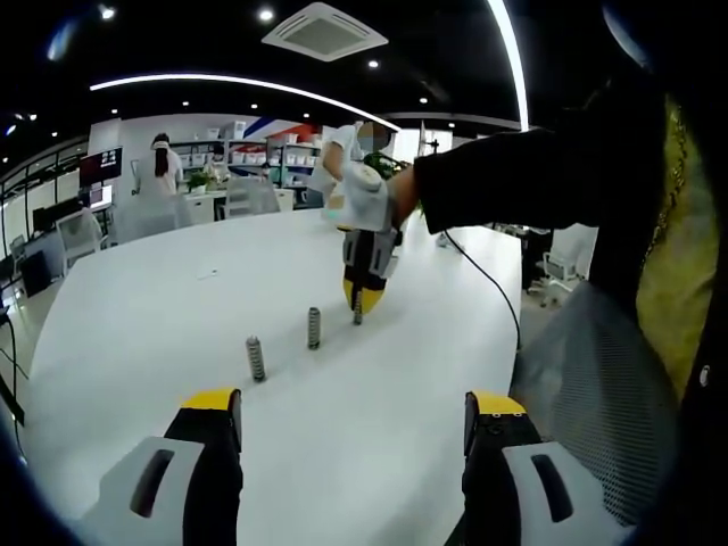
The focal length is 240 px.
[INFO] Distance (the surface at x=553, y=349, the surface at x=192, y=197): 10.9 feet
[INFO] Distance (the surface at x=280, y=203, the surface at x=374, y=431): 11.0 feet
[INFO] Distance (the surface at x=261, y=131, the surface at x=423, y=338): 20.0 feet
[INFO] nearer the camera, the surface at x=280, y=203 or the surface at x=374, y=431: The surface at x=374, y=431
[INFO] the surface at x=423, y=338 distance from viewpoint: 1.2 feet
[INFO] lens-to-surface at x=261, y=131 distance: 14.9 feet
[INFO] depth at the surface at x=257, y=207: 7.8 feet
